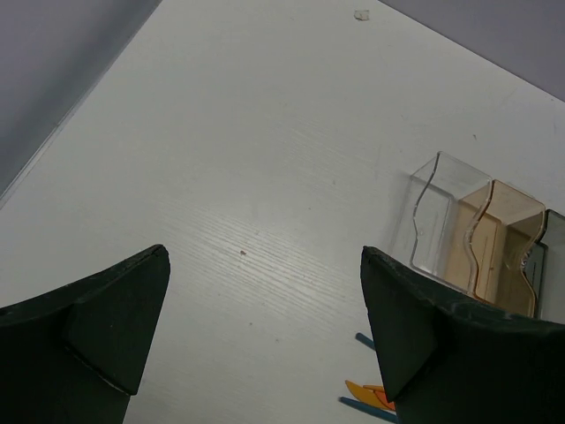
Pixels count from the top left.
Prompt: I'm checking: the spot at (153, 299) further than 30 cm from the camera? Return a boolean.
Response: false

Prompt: What depth does the camera see the spot at (182, 305) at?
Response: 37.0 cm

Prompt: Looking at this photo, is the spot at (124, 320) or the spot at (16, 138) farther from where the picture was taken?
Response: the spot at (16, 138)

Prompt: What is the depth value of the spot at (546, 52)?
Response: 55.3 cm

Prompt: Please verify whether the lens is less than 80 cm from the spot at (40, 154). Return a boolean.
Response: true

Prompt: Guess how far the spot at (120, 144) is from the lens.
Response: 40.7 cm

